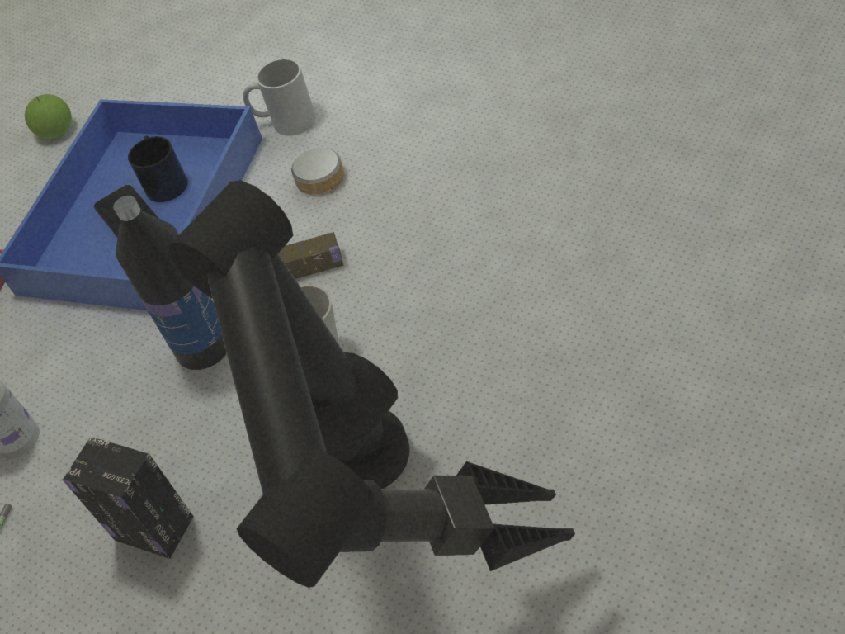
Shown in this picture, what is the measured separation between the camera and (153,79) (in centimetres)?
205.7

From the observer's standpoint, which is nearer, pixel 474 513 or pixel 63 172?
pixel 474 513

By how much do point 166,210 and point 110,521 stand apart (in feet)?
2.085

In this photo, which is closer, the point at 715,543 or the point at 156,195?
the point at 715,543

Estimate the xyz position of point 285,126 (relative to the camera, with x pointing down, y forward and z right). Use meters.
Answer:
(-0.335, 1.868, -0.241)

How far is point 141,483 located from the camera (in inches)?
51.13

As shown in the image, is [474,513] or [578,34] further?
[578,34]

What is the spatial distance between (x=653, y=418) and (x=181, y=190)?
90.9 cm

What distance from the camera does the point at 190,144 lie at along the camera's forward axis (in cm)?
191.2

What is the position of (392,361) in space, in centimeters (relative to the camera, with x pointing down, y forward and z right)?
(6.5, 153.4, -4.4)

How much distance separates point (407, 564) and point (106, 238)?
823 millimetres

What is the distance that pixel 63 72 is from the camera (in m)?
2.124

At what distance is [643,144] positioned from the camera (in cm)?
172.1

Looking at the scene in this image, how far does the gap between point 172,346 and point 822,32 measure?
120.7cm

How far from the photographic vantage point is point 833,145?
5.412 ft

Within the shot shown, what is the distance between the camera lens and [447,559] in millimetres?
1328

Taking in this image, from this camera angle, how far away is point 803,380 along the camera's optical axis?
1.400 m

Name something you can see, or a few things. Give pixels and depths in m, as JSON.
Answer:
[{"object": "mug", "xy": [158, 168], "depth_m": 1.772}, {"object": "bottle", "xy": [167, 287], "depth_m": 1.442}]
